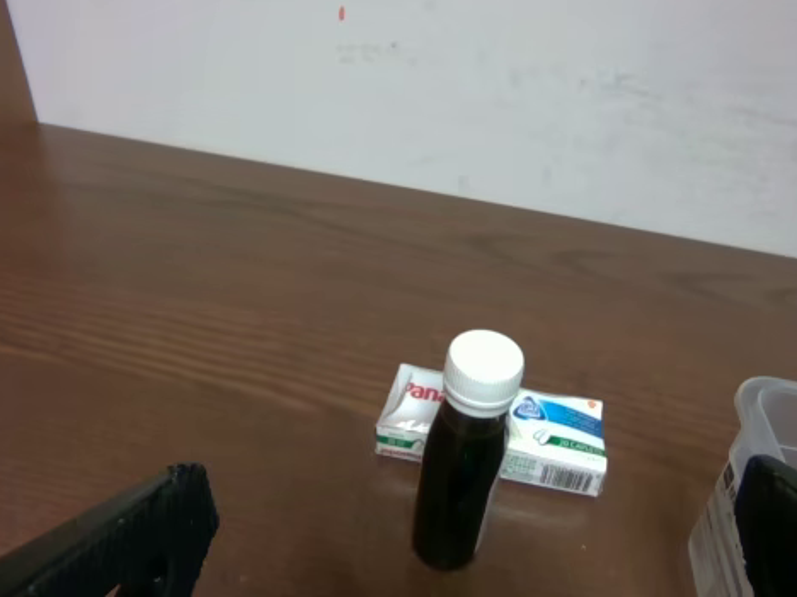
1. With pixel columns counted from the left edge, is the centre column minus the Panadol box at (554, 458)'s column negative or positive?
negative
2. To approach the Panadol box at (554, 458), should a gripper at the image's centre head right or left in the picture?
right
